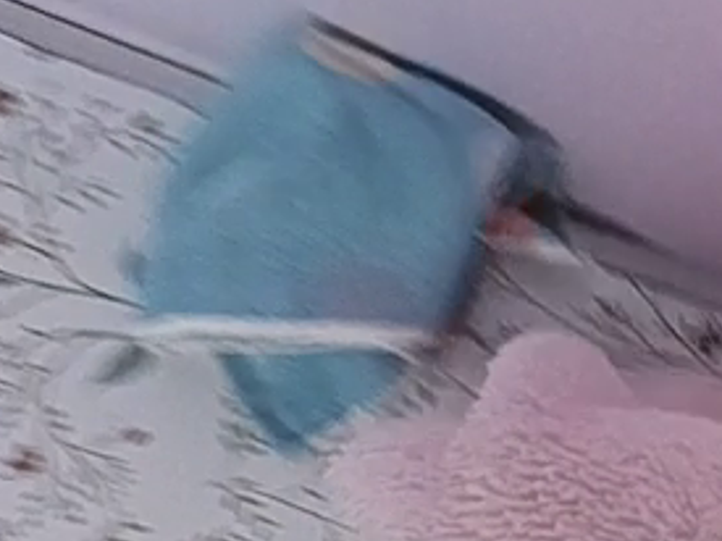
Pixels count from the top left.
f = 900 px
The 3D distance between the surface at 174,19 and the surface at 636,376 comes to 278 mm.
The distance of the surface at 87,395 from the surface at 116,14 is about 192 mm.
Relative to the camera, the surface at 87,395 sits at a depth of 377 mm.
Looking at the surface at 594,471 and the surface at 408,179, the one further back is the surface at 408,179.
